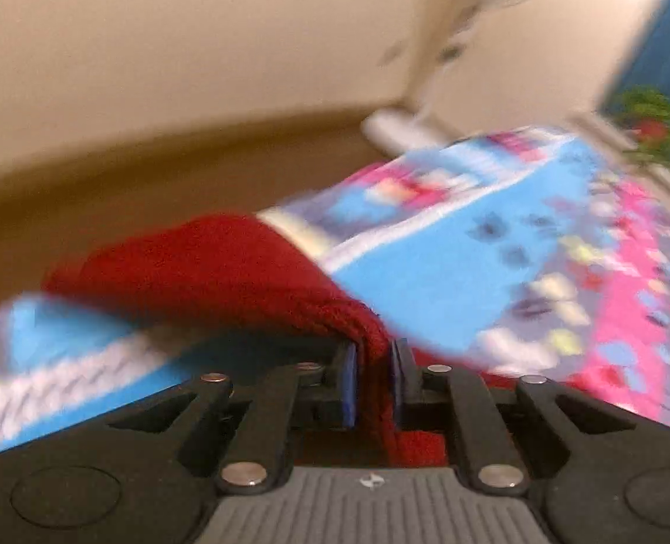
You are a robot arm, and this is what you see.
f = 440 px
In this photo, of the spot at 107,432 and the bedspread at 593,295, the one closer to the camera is the spot at 107,432.
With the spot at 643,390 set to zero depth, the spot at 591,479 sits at -0.304 m.
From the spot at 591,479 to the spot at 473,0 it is 1.842 m.
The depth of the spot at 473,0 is 1.434 m.
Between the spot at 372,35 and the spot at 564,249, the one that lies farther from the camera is the spot at 372,35.
